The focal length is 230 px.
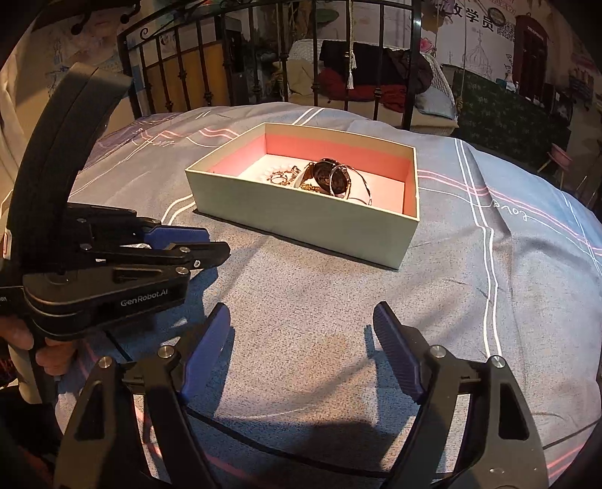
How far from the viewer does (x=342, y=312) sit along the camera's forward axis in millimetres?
138

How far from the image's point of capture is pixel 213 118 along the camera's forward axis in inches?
16.93

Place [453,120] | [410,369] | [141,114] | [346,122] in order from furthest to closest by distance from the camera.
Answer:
[453,120], [141,114], [346,122], [410,369]

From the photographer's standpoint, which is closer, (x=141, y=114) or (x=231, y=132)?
(x=231, y=132)

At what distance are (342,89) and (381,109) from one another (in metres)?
0.244

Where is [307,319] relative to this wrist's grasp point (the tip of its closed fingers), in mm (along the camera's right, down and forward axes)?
(3, 10, 7)

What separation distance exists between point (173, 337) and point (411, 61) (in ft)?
2.995

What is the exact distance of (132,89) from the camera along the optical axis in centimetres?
73.1

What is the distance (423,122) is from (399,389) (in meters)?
1.375

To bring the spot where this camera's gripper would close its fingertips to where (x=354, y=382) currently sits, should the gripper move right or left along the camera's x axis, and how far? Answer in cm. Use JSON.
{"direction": "right", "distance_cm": 2.8}

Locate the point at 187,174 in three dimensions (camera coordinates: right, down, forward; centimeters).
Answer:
(-10.3, -6.3, 18.9)

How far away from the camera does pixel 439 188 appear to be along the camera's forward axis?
0.803ft

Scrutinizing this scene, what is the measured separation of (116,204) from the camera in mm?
233

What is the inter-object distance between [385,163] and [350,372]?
0.232 meters

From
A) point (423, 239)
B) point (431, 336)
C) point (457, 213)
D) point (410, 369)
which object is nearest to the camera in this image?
point (410, 369)

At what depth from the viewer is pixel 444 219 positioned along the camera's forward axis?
0.202 metres

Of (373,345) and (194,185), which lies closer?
(373,345)

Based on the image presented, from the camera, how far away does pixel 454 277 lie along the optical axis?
0.142m

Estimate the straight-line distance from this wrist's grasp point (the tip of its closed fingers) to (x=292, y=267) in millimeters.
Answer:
43

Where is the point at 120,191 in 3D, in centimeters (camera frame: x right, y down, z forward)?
(-26.1, -7.6, 25.7)

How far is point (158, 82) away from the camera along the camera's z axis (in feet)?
2.358

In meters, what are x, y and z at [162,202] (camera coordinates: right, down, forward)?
(-0.153, -0.045, 0.223)

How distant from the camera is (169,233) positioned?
150 mm

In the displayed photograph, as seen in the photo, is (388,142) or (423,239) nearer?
(423,239)

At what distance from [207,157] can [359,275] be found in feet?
0.590

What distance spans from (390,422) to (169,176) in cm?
33.1

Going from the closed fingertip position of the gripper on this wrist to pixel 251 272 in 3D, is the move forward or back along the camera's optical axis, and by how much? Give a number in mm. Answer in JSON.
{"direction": "forward", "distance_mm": 33}
